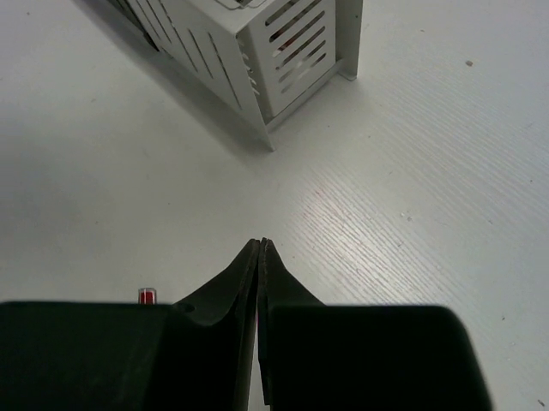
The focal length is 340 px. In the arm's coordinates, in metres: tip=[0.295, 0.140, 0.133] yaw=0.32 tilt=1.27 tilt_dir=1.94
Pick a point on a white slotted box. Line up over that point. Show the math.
White slotted box: pixel (263, 55)
Where the gripper would land: (291, 289)
Offset right in the image ≈ -0.004 m
Offset up in the image ≈ 0.136 m
Image right, in the arm's axes = (cos(yaw), sin(yaw)) = (cos(0.32), sin(0.32)) = (0.949, 0.315)
Image up, in the arm's axes = (-sin(yaw), cos(yaw)) = (-0.315, 0.949)
Move = offset right × image right + offset up × image up = -0.004 × (0.949, 0.315) + 0.136 × (-0.315, 0.949) = (-0.047, 0.128) m
Goal = tip + move = (0.295, 0.140) + (-0.047, 0.128) = (0.248, 0.268) m
Length of the move = √((-0.047)² + 0.128²) = 0.136 m
Already lined up (within 0.02 m)? 0.136 ≥ 0.02, so no
